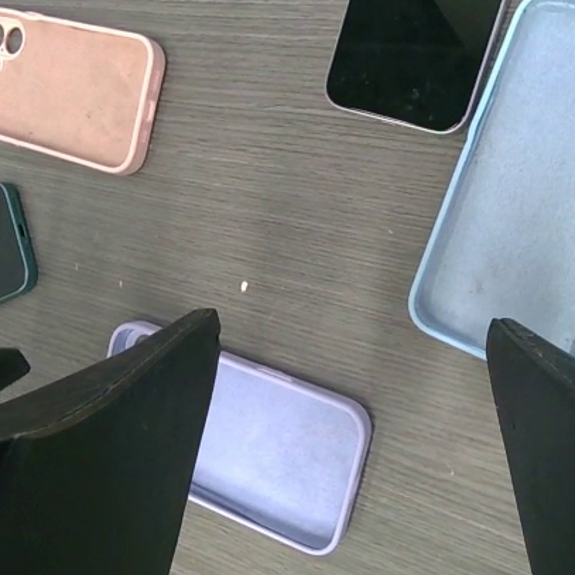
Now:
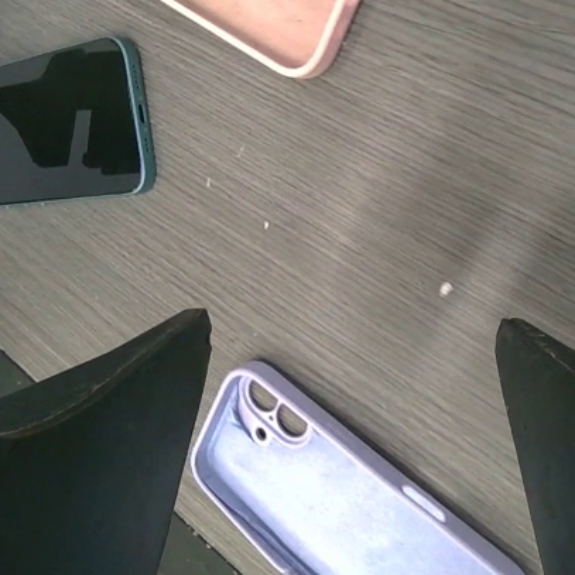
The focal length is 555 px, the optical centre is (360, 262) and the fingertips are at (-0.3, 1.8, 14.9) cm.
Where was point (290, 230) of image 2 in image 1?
[137, 282]
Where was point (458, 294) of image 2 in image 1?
[253, 287]
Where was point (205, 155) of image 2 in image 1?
[71, 248]
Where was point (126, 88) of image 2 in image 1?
[9, 216]
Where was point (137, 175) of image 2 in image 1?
[22, 279]
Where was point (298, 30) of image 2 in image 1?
[119, 144]
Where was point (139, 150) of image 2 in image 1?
[22, 259]
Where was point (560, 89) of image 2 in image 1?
[277, 137]
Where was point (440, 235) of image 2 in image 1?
[233, 250]
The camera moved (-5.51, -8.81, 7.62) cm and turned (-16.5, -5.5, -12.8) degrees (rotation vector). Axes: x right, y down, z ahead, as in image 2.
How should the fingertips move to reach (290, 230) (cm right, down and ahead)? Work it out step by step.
Match in image 1: (137, 282)
Lens distortion: small
With the camera's turn undone = (137, 282) rotated by (16.5, 5.5, 12.8) degrees = (208, 77)
Disparity in y = 77 - 230 = -153 px
Pixels from centre = 77 - 262 = -185 px
Depth = (focal length * move down - pixels from centre * move ahead) / disparity = (555 * (-8.81) - (-185) * 7.62) / (-153) = (-4889.55 - (-1409.7)) / (-153) = -3479.85 / (-153) = 22.7 cm
Right of the camera = (x - centre x) * depth / focal length = (290 - 360) * 22.7 / 555 = -2.9 cm
Down from the camera = (y - centre y) * depth / focal length = (230 - 262) * 22.7 / 555 = -1.3 cm
Offset = (right, down, depth) - fingertips = (-2.9, -1.3, 22.7) - (-0.3, 1.8, 14.9) = (-2.6, -3.1, 7.8) cm
Is that point where the fingertips would close? no
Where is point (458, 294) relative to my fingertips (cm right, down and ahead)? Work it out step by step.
Match in image 1: (253, 287)
Lens distortion: small
With the camera's turn undone = (253, 287) rotated by (16.5, 5.5, 12.8) degrees = (320, 107)
Disparity in y = 107 - 294 = -187 px
Pixels from centre = 107 - 262 = -155 px
Depth = (focal length * move down - pixels from centre * move ahead) / disparity = (555 * (-8.81) - (-155) * 7.62) / (-187) = (-4889.55 - (-1181.1)) / (-187) = -3708.45 / (-187) = 19.8 cm
Right of the camera = (x - centre x) * depth / focal length = (458 - 360) * 19.8 / 555 = 3.5 cm
Down from the camera = (y - centre y) * depth / focal length = (294 - 262) * 19.8 / 555 = 1.1 cm
Offset = (right, down, depth) - fingertips = (3.5, 1.1, 19.8) - (-0.3, 1.8, 14.9) = (3.8, -0.7, 4.9) cm
Is that point where the fingertips would close? no
